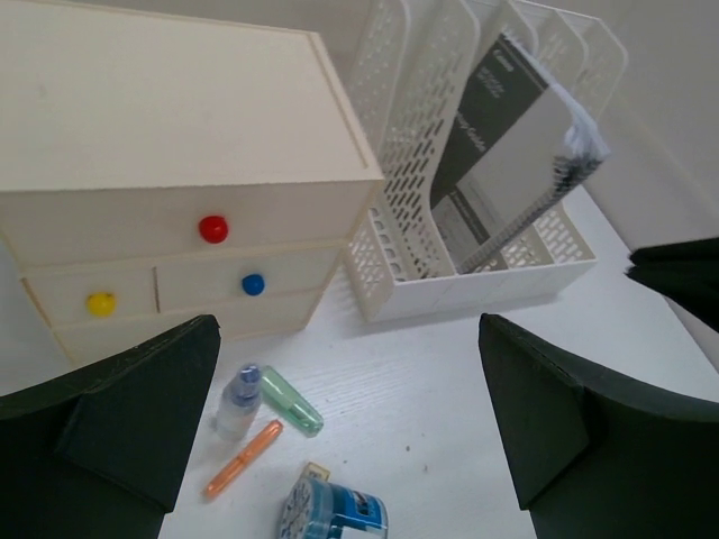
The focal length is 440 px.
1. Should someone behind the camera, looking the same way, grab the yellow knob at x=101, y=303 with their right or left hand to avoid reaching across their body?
Left
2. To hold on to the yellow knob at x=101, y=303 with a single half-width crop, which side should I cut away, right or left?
Right
